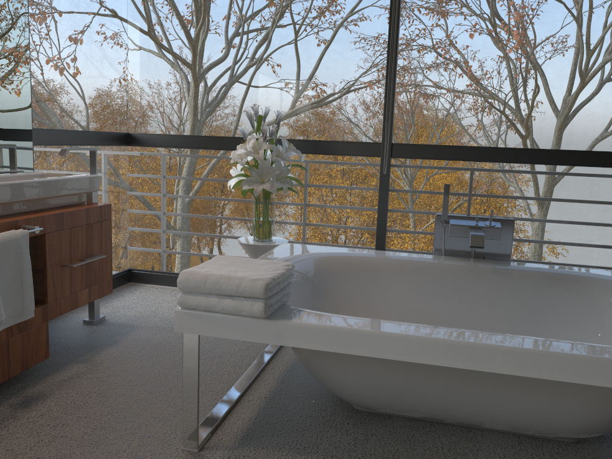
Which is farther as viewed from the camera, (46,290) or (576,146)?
(576,146)

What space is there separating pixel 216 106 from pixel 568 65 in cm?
1347

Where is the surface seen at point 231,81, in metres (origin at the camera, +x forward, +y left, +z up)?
(16.20, 2.18, 4.33)

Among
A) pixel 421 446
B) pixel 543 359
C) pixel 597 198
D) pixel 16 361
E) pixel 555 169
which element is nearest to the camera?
pixel 543 359

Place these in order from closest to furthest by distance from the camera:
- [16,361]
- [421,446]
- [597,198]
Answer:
[421,446] < [16,361] < [597,198]

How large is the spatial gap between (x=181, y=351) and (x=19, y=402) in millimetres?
783

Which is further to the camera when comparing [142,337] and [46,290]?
[142,337]

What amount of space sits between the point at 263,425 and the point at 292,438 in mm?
146

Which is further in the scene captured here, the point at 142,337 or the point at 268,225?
the point at 268,225

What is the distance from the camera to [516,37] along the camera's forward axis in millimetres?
11249

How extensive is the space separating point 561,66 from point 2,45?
4337mm

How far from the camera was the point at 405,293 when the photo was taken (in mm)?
2753

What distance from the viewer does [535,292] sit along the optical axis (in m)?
2.63

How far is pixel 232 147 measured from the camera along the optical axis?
3.72 meters

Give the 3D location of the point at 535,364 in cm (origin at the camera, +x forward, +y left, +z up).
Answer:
(159, -66, -39)

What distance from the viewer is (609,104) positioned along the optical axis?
4653 mm

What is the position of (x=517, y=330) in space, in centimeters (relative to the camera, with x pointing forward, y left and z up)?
(260, -99, -47)

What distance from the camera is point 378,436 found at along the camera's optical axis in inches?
80.5

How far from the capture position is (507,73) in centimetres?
485

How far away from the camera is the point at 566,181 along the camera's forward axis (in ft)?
15.6

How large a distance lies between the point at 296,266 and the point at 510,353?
4.09ft

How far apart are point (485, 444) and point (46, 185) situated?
2125 millimetres

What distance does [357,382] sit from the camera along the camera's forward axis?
2025 mm
